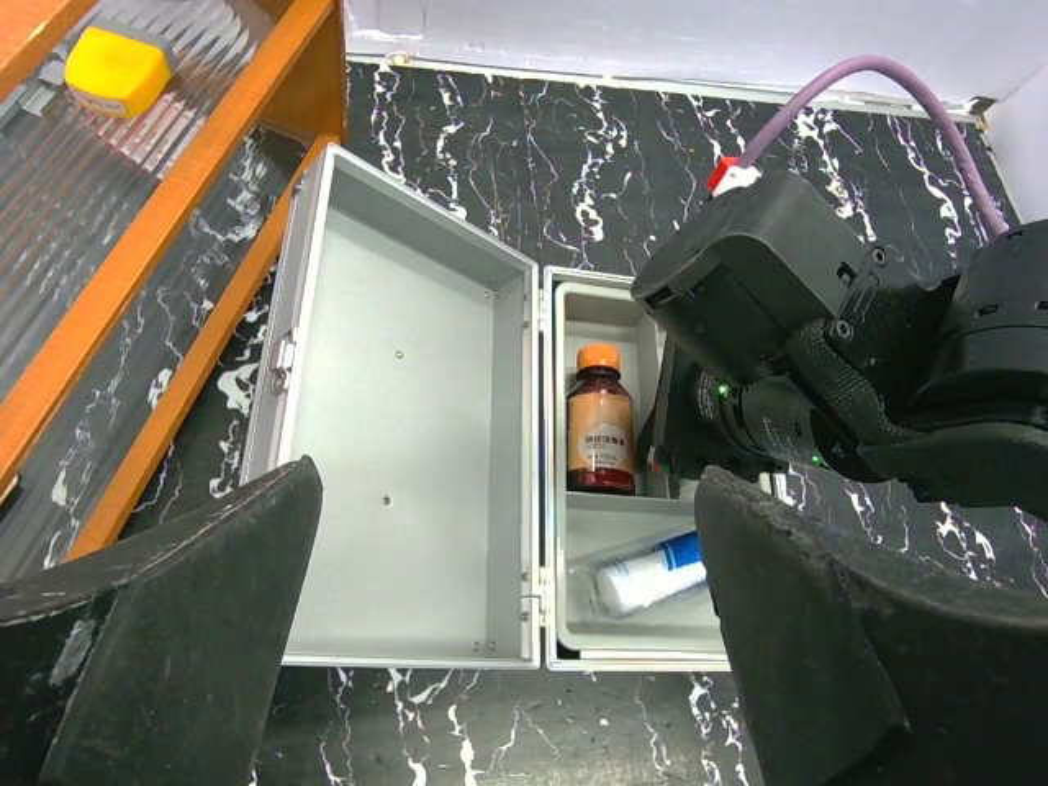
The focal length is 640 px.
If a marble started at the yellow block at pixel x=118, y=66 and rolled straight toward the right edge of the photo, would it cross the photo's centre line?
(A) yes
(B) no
(A) yes
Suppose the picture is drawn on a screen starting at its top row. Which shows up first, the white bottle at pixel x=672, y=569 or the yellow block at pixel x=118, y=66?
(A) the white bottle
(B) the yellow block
(B) the yellow block
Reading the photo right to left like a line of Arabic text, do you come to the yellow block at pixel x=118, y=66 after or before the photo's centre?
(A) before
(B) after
(B) after
